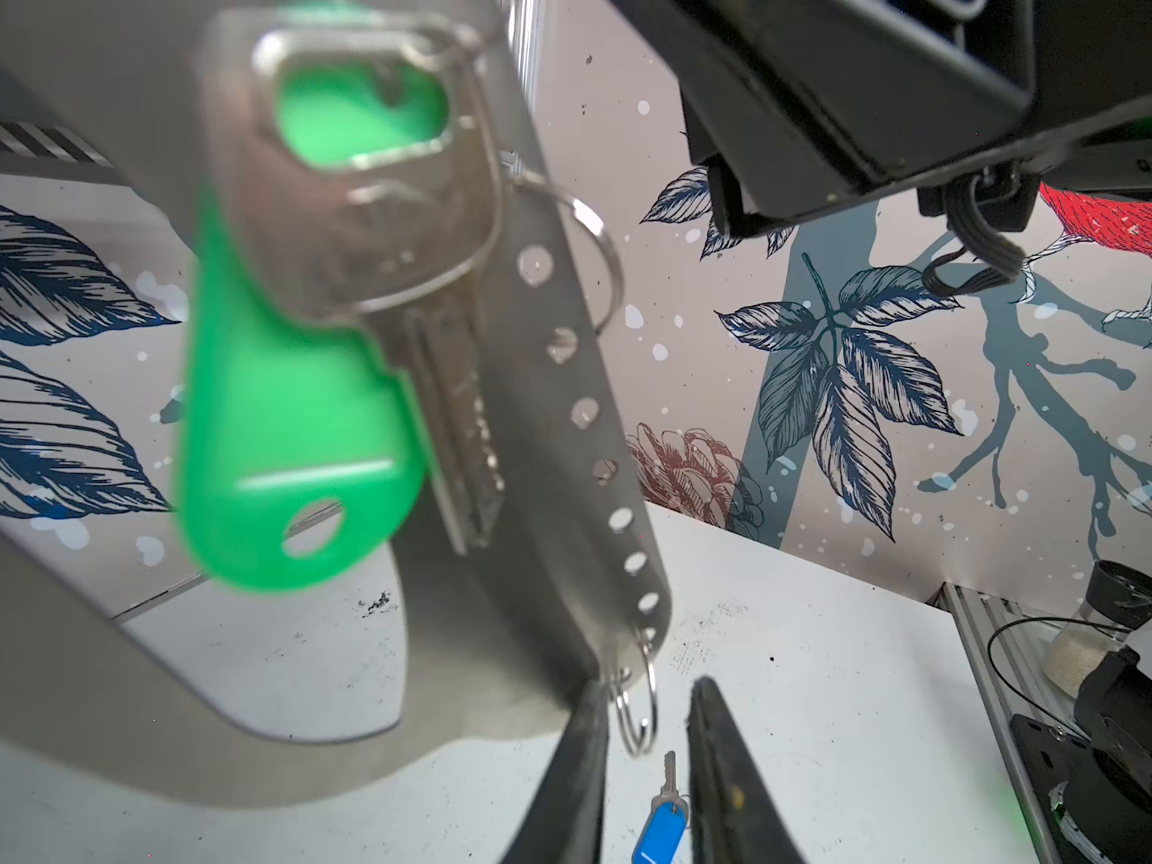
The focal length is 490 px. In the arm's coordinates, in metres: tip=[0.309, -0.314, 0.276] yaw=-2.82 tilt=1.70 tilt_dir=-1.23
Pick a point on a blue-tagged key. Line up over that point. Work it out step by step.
Blue-tagged key: at (666, 823)
Spot straight below the gripper: (647, 697)
Offset right in the picture ≈ 0.053 m
Offset up in the picture ≈ 0.151 m (as if seen from straight overhead; perspective puts the point's pixel below the landing spot)
Picture right, in the arm's axes = (cos(yaw), sin(yaw)) = (cos(-2.82), sin(-2.82)) = (-0.949, -0.316)
Picture up, in the arm's axes = (-sin(yaw), cos(yaw)) = (0.316, -0.949)
Move = offset right × picture right + offset up × picture up = 0.053 × (-0.949, -0.316) + 0.151 × (0.316, -0.949) = (-0.003, -0.160) m
Goal = tip + move = (0.309, -0.314) + (-0.003, -0.160) = (0.306, -0.474) m
Length of the move = √((-0.003)² + (-0.160)²) = 0.160 m
Already lined up (within 0.02 m)? 0.160 ≥ 0.02, so no
